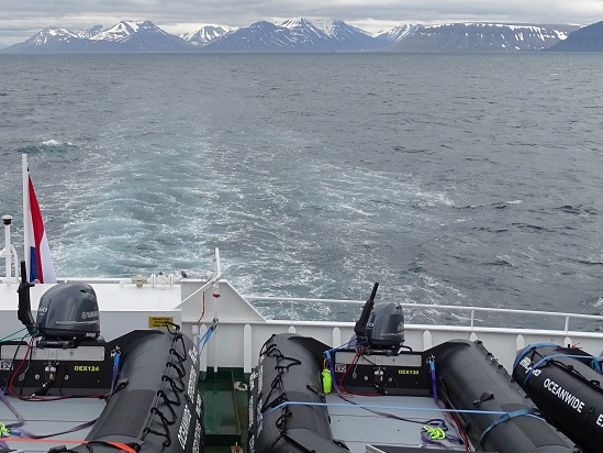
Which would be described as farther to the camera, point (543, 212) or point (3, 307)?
point (543, 212)

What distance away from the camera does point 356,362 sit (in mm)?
6982

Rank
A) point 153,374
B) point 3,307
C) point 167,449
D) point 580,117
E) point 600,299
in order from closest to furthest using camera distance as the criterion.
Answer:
point 167,449, point 153,374, point 3,307, point 600,299, point 580,117

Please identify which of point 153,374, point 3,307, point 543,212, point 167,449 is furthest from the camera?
point 543,212

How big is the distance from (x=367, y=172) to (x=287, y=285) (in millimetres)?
15365

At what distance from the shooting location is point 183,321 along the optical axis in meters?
8.47

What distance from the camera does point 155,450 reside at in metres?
4.71

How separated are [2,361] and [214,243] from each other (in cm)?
1256

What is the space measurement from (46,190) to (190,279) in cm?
1577

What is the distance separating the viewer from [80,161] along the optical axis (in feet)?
95.9

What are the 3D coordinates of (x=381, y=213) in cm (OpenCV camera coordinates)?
(243, -41, 2493)

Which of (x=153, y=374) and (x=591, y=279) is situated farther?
(x=591, y=279)

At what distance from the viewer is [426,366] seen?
23.2 ft

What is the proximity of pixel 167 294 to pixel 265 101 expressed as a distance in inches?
2120

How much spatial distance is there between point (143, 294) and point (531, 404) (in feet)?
14.0

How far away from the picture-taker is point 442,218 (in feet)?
84.0

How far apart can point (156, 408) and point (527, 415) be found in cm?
273

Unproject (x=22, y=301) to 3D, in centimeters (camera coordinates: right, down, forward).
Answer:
(-229, 62, 611)

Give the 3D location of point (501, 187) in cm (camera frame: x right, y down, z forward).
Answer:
(777, -158, 3221)

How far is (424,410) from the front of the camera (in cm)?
675

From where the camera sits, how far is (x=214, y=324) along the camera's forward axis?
8.34m

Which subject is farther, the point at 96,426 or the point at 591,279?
the point at 591,279

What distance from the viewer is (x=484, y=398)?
6294mm
